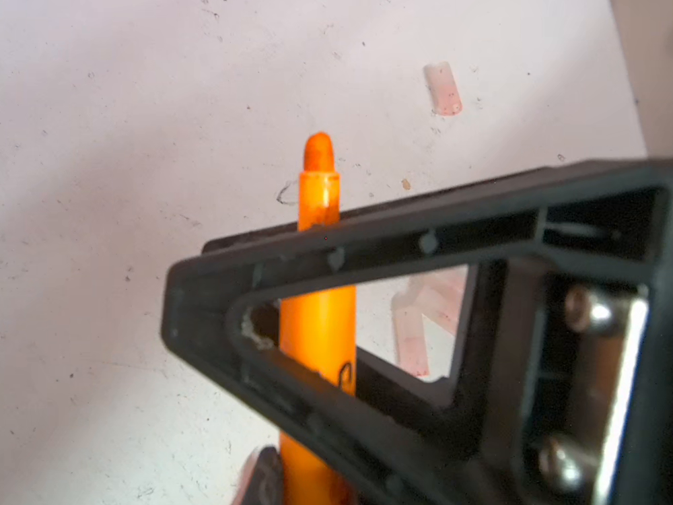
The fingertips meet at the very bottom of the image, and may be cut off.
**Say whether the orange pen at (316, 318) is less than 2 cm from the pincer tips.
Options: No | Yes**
No

